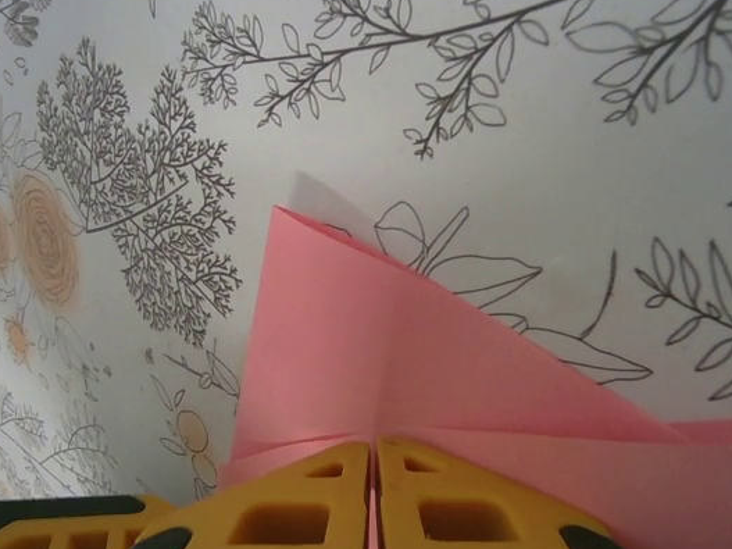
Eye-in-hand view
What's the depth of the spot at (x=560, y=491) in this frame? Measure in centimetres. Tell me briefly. Looking through the camera, the spot at (x=560, y=491) is about 7.2cm away.
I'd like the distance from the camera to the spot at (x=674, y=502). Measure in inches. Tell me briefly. The z-distance from the camera to the spot at (x=674, y=502) is 2.5in.
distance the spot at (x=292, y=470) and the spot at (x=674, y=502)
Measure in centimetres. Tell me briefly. The segment joining the spot at (x=292, y=470) and the spot at (x=674, y=502) has a length of 4.9cm.
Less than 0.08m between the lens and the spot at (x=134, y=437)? No.
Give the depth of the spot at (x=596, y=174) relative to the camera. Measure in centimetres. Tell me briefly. In camera coordinates, the spot at (x=596, y=174) has a depth of 6.3cm.
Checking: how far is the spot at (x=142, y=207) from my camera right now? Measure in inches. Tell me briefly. Relative to the camera, the spot at (x=142, y=207) sits at a depth of 4.9in.
